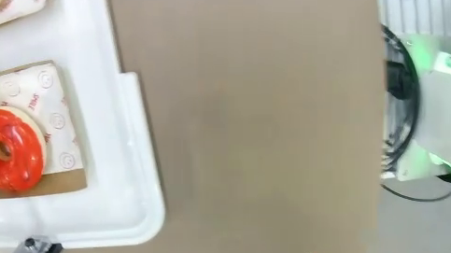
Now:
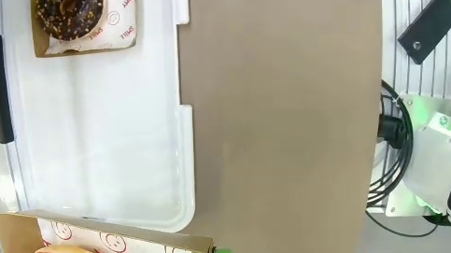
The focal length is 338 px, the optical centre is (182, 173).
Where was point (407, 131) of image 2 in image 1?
[412, 77]
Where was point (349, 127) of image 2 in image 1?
[350, 75]
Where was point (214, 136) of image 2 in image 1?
[173, 110]
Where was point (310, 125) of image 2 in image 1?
[299, 78]
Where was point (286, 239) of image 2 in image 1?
[286, 228]
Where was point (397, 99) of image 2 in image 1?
[394, 40]
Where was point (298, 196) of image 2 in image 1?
[295, 173]
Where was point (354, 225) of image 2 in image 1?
[368, 199]
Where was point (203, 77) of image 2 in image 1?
[147, 34]
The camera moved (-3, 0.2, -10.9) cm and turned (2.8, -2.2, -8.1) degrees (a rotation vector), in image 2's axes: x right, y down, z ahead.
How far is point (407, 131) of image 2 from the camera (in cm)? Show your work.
In image 1: (412, 77)
Lens distortion: too large to triangulate
Depth by eye ~ 49.6 cm
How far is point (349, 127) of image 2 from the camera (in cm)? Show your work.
In image 1: (350, 75)
Lens distortion: too large to triangulate
Depth by eye ~ 40.7 cm
